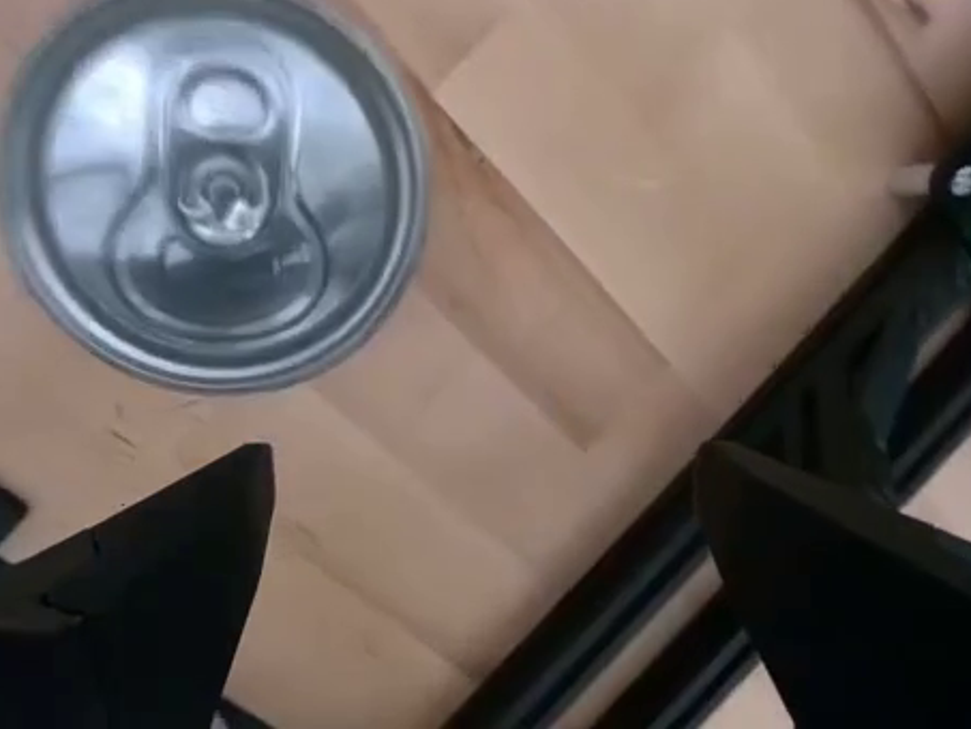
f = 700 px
The silver can at (211,189) — how wide is it in reality?
[A] 21.0 cm
[B] 12.0 cm
Answer: B
